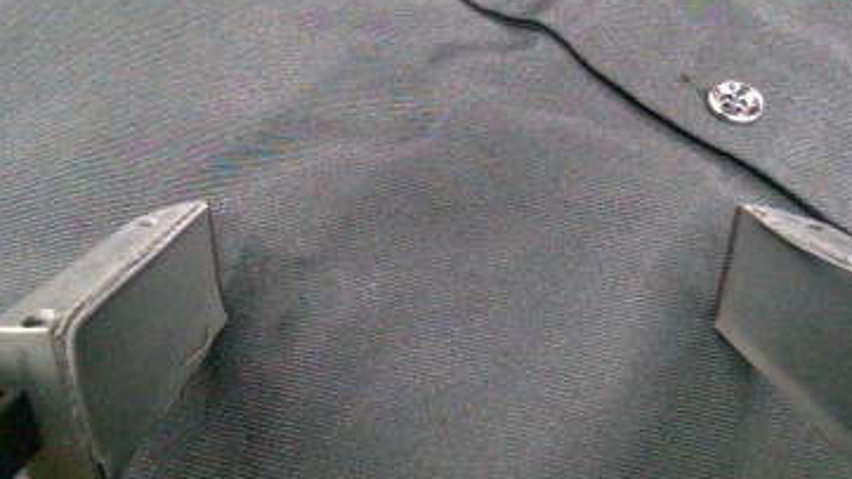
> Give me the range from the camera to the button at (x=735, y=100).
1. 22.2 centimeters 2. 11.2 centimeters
2
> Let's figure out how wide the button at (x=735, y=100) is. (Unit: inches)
0.5 inches.
